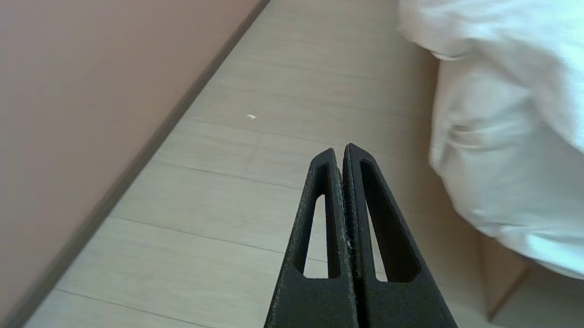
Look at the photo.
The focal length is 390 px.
Which of point 111,8 and point 18,262 is the camera farther from?
[A] point 111,8 [B] point 18,262
=> A
Would point 115,172 be farther from the viewpoint than point 192,1?
[A] Yes [B] No
=> B
So how far away from us is point 200,307 in this picture?
[A] 163.0 cm [B] 77.8 cm [C] 715.1 cm [D] 341.4 cm
=> B
Checking: how far is point 200,307 from point 115,172?
[A] 87.3 cm [B] 40.2 cm [C] 18.5 cm
=> B
distance camera point 132,270
[A] 83.7 cm [B] 57.4 cm
=> A
